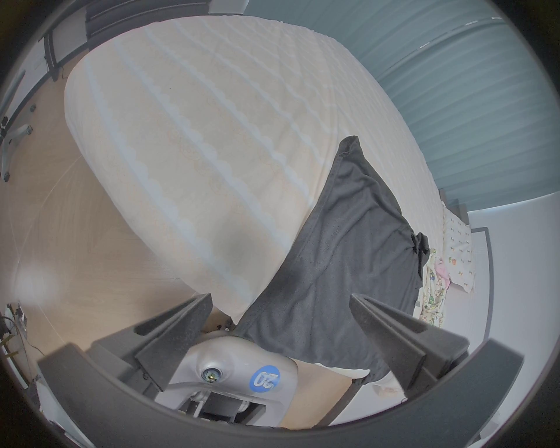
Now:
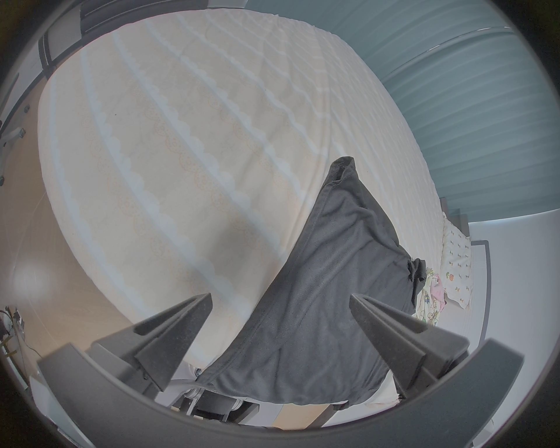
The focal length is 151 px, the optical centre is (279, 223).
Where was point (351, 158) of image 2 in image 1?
[355, 137]
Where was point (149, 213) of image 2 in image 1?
[208, 160]
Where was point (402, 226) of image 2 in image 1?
[403, 202]
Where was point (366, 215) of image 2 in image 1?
[371, 182]
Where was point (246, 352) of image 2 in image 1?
[286, 289]
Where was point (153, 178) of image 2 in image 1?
[211, 136]
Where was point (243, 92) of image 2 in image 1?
[270, 85]
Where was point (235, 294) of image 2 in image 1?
[277, 230]
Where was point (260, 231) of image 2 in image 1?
[294, 182]
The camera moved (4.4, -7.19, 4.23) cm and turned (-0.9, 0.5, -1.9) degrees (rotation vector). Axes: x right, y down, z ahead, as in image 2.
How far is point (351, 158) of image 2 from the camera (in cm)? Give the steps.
Match in image 1: (355, 137)
Lens distortion: too large to triangulate
Estimated depth ≈ 23.0 cm
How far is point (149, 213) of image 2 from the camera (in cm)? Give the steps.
Match in image 1: (208, 160)
Lens distortion: too large to triangulate
Estimated depth ≈ 12.1 cm
